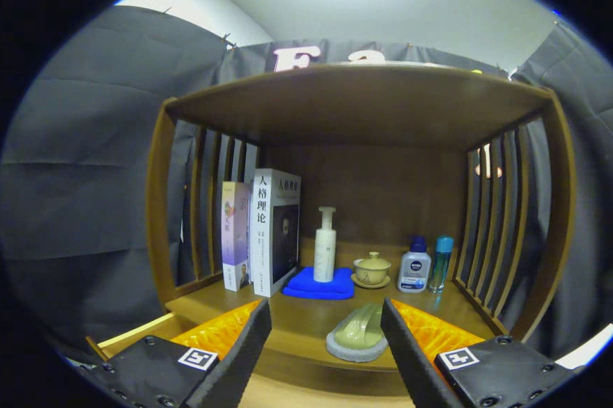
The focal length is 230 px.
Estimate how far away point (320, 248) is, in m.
0.467
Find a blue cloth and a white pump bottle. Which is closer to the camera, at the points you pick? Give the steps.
Blue cloth: at (301, 288), depth ≈ 41.4 cm
White pump bottle: at (327, 236), depth ≈ 46.5 cm
Comparison: 41.4 < 46.5
Closer to the camera: blue cloth
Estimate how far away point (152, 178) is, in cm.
26.6
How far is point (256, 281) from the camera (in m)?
0.394
